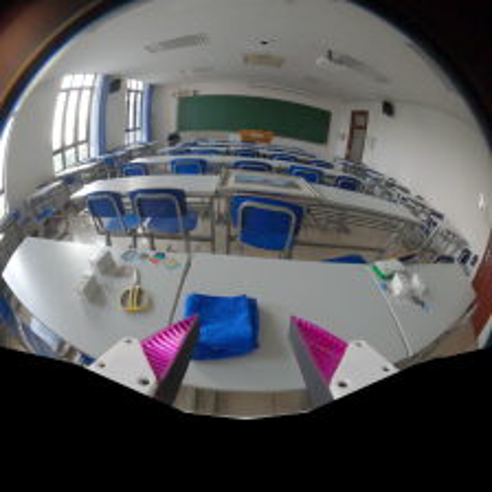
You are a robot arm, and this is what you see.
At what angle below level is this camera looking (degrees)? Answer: 35°
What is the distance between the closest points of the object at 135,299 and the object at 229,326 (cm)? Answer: 11 cm
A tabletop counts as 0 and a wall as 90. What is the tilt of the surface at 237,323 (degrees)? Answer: 25°
